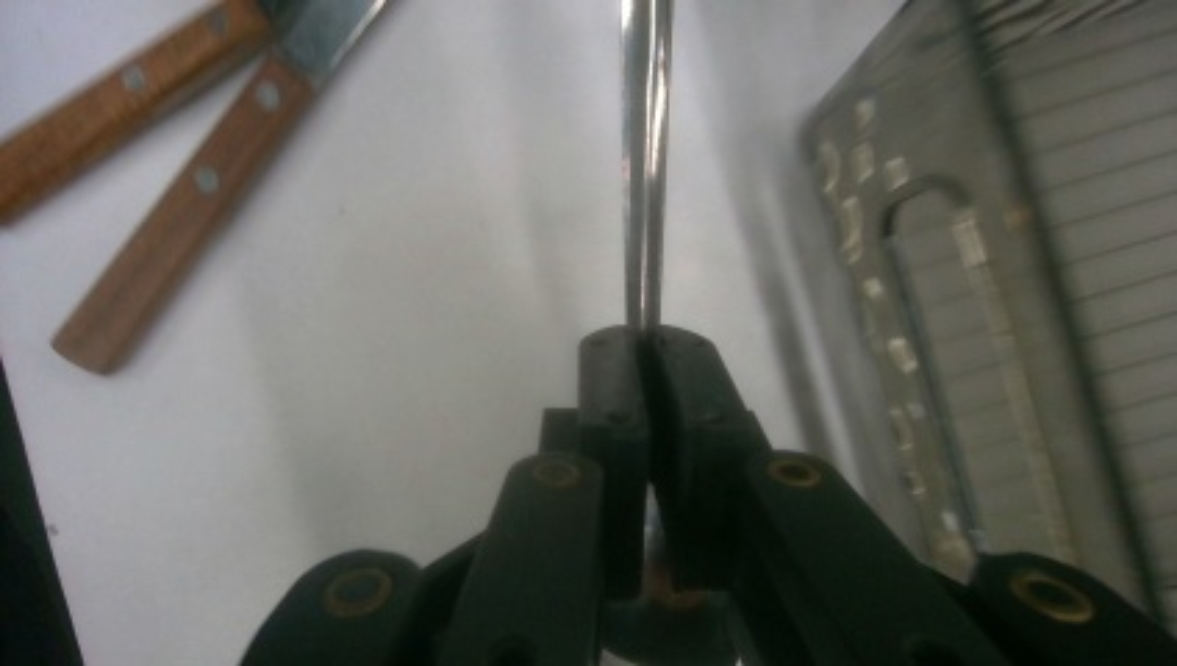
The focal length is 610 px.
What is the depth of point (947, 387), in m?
0.13
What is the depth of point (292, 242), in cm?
16.9
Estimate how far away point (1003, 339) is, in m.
0.11
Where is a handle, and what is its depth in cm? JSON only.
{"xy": [112, 317], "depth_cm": 16.0}
